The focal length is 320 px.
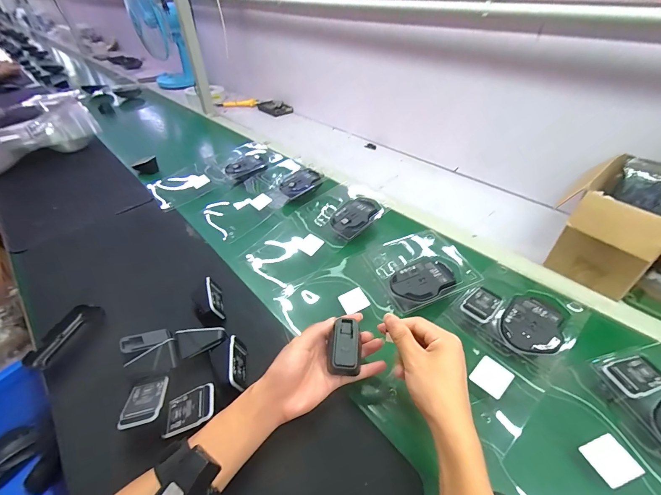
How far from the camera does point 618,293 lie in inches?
21.03

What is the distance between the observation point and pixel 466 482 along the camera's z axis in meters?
0.267

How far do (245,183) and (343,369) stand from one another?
59.1 centimetres

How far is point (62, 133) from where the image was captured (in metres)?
1.141

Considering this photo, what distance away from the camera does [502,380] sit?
16.23 inches

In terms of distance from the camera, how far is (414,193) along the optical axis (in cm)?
83.6

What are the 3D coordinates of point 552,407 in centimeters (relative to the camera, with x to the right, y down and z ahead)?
(27.2, 19.7, 38.9)

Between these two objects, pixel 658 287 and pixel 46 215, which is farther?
pixel 46 215

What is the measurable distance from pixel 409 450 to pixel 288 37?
1.390 metres

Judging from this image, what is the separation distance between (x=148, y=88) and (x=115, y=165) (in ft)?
4.147

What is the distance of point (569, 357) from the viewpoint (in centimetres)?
42.9

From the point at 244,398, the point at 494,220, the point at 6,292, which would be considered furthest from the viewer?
the point at 6,292

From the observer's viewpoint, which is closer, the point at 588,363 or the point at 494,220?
the point at 588,363

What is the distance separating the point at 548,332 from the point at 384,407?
0.853 feet

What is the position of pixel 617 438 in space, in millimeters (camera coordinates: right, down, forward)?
(325, 216, 358)

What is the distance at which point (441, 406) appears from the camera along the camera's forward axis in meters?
0.301

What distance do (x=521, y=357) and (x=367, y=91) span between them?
1099mm

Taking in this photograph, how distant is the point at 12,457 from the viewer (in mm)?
595

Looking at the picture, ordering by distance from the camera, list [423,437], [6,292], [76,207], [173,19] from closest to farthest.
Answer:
1. [423,437]
2. [76,207]
3. [6,292]
4. [173,19]

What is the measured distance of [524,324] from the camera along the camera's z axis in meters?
0.468

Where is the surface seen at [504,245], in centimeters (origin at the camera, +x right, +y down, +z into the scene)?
(36.3, -0.4, 66.1)

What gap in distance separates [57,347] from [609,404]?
2.509ft

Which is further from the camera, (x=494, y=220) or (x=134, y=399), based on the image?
(x=494, y=220)
